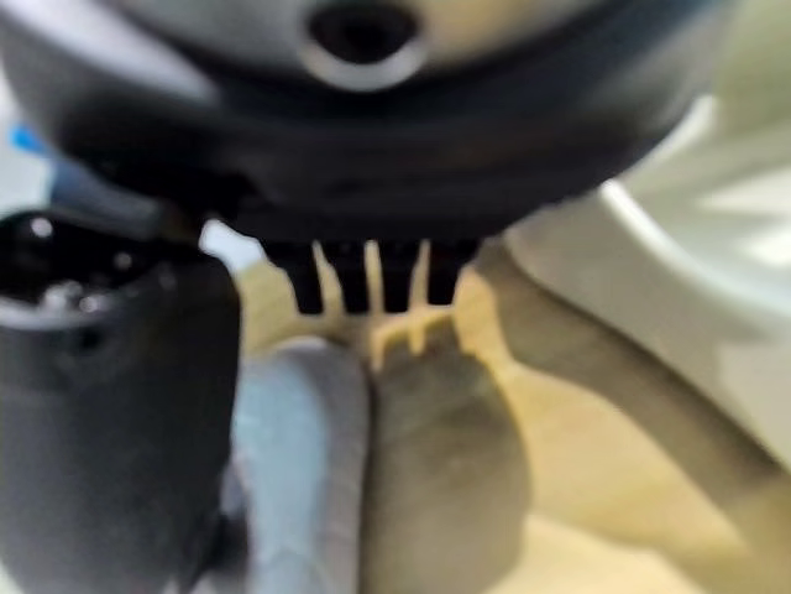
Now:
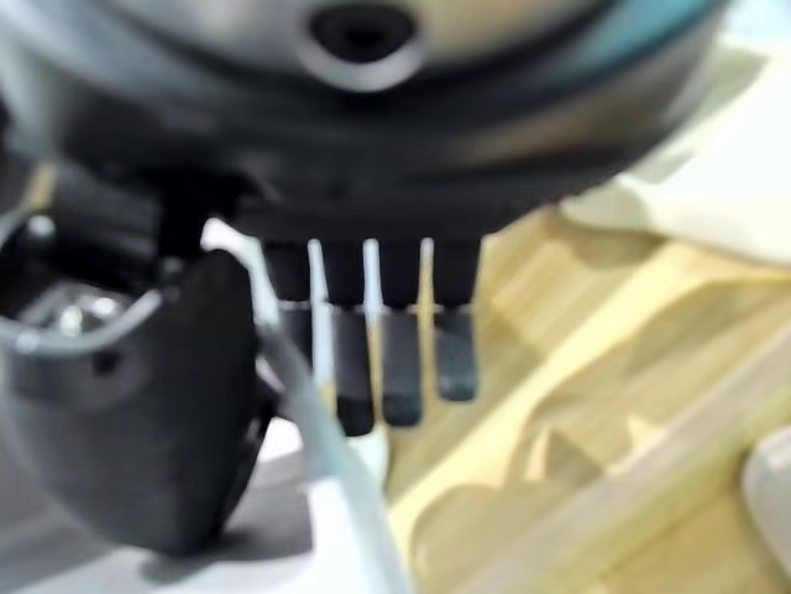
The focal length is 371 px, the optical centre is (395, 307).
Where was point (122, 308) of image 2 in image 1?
moved
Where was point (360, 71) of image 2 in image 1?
moved
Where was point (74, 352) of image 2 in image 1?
moved
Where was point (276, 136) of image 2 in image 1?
on the gripper
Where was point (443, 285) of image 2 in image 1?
moved
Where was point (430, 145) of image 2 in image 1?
on the gripper
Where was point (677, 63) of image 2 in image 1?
on the gripper
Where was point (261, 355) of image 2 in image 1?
moved
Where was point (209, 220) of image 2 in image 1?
on the gripper
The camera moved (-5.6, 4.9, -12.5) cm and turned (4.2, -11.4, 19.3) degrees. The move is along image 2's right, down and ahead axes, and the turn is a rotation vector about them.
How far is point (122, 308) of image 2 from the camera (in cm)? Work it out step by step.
In image 1: it moved, so can't triangulate
Depth ≈ 5.6 cm
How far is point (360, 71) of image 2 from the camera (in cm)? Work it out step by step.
In image 1: it moved, so can't triangulate
Depth ≈ 4.2 cm
